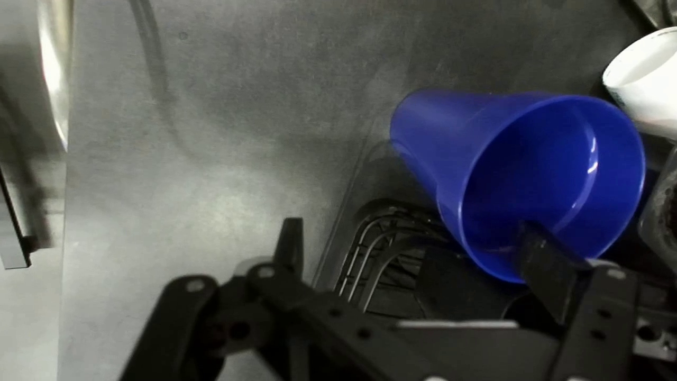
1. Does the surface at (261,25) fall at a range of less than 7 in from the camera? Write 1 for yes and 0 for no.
0
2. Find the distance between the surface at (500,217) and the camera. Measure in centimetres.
~23.5 cm
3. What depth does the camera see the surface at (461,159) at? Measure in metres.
~0.179 m
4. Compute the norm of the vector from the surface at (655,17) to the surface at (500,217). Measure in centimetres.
~20.5 cm
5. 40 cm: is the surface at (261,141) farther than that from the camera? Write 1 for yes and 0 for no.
0
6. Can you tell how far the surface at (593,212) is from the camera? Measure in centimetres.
~20.8 cm
